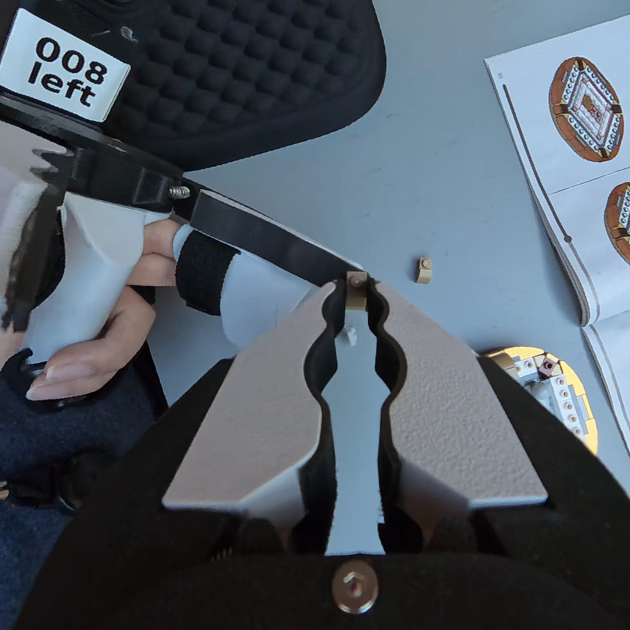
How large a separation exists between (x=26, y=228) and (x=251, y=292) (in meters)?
0.11

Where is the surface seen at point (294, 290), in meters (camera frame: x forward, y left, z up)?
(0.171, 0.006, 0.010)

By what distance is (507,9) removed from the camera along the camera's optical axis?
0.25m

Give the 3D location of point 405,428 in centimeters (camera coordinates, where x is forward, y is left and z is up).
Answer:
(7.5, -1.9, -2.3)

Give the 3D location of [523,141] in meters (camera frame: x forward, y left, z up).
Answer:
(0.247, -0.145, 0.117)

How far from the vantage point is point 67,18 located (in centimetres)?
15.7

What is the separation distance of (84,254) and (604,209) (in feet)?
0.96

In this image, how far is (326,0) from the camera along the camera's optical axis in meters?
0.24

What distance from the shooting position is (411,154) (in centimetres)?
25.3

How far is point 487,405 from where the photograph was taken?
0.08 metres

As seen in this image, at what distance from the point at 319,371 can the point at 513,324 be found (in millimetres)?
196

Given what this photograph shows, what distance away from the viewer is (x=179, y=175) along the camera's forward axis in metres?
0.18

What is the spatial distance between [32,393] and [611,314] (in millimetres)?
313

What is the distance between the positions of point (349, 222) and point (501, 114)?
0.13 metres

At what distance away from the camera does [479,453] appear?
68mm

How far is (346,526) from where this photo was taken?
0.801 ft

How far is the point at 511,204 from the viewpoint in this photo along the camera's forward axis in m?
0.25

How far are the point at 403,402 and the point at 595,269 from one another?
22.3 cm
